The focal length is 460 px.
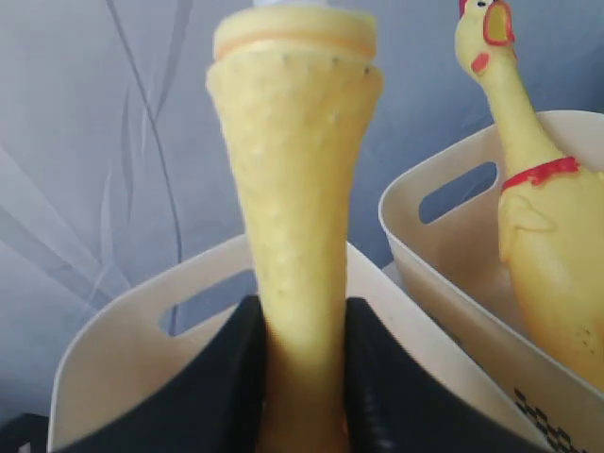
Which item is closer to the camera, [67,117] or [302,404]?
[302,404]

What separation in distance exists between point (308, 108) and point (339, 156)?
1.3 centimetres

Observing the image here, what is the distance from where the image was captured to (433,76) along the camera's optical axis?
0.538 m

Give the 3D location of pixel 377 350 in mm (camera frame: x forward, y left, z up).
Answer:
(89, -15, -28)

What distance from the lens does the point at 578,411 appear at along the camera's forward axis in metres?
0.192

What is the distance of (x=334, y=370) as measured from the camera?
0.108 meters

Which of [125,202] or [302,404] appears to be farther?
[125,202]

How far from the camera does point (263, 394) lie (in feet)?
0.364

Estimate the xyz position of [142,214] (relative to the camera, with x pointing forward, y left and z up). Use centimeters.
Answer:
(45.3, 15.4, -0.8)

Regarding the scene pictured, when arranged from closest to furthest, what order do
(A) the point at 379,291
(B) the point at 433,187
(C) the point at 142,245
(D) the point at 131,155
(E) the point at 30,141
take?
(A) the point at 379,291 → (B) the point at 433,187 → (E) the point at 30,141 → (D) the point at 131,155 → (C) the point at 142,245

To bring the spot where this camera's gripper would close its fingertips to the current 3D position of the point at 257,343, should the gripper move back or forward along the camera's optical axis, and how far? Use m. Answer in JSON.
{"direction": "back", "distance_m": 0.021}

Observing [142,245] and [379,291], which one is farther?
[142,245]

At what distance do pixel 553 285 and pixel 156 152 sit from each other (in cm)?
33.4

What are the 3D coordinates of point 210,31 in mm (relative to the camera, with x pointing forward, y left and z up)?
(399, 77, 149)

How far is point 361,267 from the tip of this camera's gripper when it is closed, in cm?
15.1

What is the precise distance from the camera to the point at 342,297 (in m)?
0.109

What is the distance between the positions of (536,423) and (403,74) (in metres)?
0.381

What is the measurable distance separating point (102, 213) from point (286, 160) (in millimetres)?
384

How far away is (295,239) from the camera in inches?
4.00

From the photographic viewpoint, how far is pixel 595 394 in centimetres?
17.4

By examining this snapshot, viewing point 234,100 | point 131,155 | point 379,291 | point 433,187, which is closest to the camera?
point 234,100

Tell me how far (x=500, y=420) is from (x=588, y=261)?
0.451ft

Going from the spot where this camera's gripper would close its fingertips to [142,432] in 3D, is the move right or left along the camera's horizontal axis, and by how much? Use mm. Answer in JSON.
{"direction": "left", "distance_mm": 23}

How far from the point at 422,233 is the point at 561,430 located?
15.9 cm

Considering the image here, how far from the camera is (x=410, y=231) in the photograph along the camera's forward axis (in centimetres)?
33.5

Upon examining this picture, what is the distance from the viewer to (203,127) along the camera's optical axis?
1.435ft

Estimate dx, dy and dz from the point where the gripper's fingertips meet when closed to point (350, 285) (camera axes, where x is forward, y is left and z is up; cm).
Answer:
(17.2, -3.0, -1.8)
